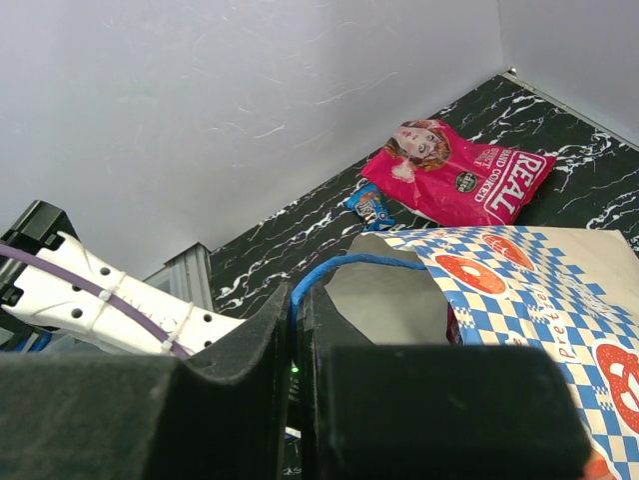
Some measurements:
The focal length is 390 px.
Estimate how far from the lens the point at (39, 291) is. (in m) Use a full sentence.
The z-distance from the camera to the point at (39, 291) is 0.276 m.

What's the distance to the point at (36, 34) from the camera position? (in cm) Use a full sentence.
The point at (36, 34) lies at roughly 53.4 cm from the camera.

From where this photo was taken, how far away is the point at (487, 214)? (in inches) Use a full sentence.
The distance from the camera to the point at (487, 214) is 21.3 in.

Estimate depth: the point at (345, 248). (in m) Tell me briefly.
The point at (345, 248) is at a depth of 0.683 m.

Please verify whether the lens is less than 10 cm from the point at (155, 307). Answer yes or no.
no

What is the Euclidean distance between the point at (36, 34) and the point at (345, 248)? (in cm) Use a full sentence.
The vector from the point at (36, 34) to the point at (345, 248) has a length of 54.6 cm.

